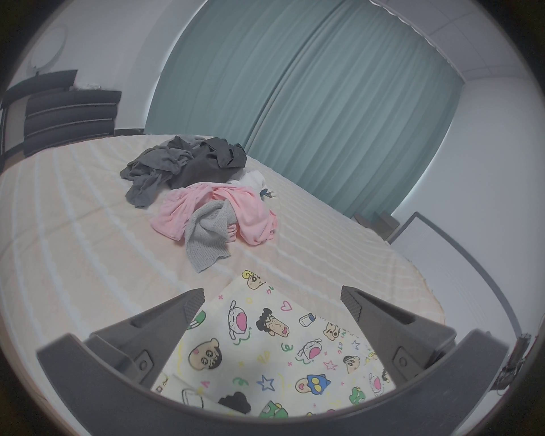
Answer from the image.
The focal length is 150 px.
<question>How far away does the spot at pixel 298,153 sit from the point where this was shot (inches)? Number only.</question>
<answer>52.8</answer>
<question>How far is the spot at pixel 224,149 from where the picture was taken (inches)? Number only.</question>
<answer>15.3</answer>
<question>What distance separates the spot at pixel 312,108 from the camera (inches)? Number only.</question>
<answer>44.6</answer>
